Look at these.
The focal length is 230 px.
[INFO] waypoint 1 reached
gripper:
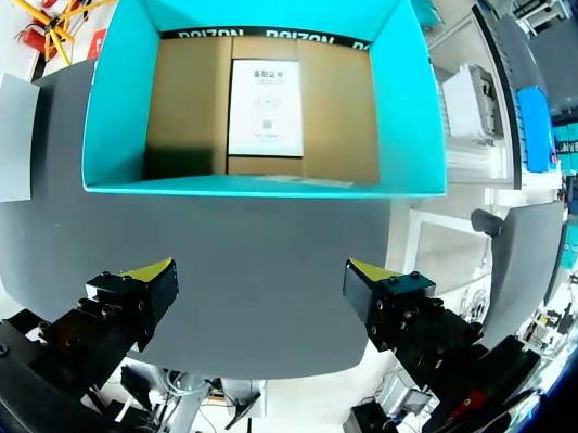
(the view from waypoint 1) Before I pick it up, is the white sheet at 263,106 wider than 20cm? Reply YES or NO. NO
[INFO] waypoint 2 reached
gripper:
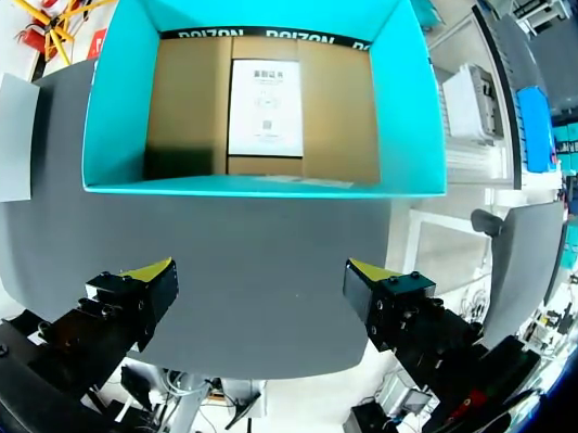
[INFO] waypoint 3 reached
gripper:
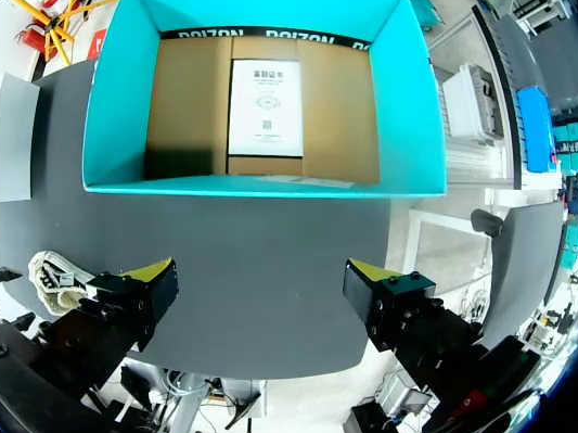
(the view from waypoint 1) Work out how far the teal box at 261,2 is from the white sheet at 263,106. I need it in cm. Approximately 16.8cm.
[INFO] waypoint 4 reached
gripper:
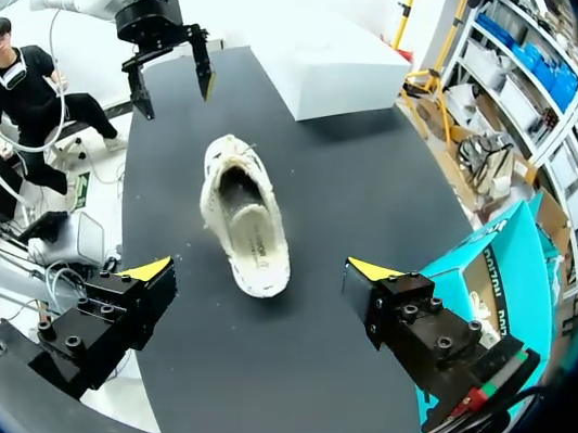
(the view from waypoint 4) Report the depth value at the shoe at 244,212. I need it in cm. It's about 27.3cm away.
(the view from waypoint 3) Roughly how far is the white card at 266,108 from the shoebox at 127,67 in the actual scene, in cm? Around 22.2cm.
